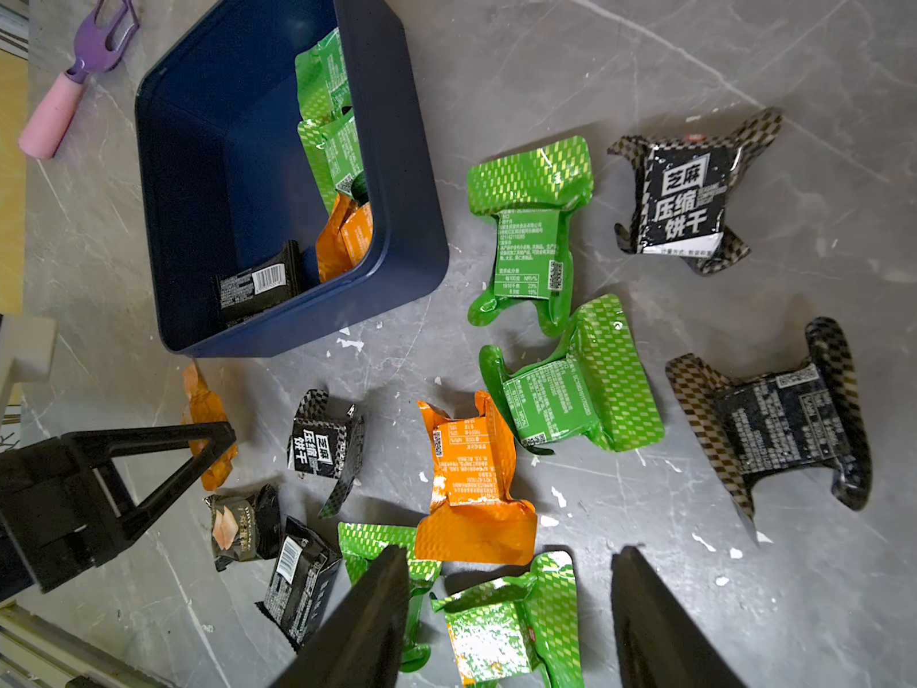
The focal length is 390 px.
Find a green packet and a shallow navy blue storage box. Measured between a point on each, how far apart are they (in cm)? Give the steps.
Green packet: pixel (580, 393), depth ~ 18.4 cm
Shallow navy blue storage box: pixel (233, 199), depth ~ 31.0 cm
Difference in the image plane ~ 28.5 cm
Depth difference = 31.0 - 18.4 = 12.6 cm
Straight-line distance = sqrt(difference in the image plane**2 + depth difference**2) = sqrt(28.5**2 + 12.6**2) = 31.2 cm
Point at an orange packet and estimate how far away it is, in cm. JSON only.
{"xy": [477, 526], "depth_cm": 20.2}
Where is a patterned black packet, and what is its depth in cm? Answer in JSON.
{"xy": [772, 423], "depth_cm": 15.3}
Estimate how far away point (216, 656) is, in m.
0.307
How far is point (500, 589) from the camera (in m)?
0.205
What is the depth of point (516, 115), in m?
0.219
